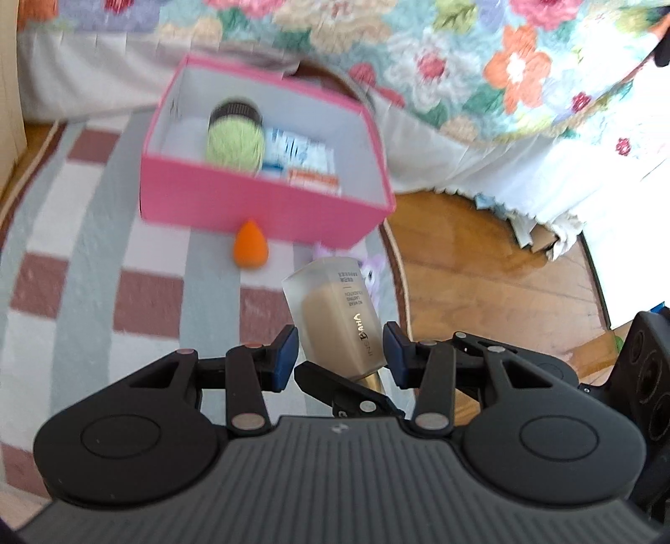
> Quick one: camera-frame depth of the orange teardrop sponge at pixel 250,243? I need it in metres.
0.323 metres
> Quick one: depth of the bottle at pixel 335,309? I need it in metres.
0.145 metres
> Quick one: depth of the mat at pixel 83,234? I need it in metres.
0.254 metres
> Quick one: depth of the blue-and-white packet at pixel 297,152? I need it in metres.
0.449 metres
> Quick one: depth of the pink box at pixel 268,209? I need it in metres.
0.323 metres
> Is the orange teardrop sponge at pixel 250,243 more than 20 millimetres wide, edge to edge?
yep
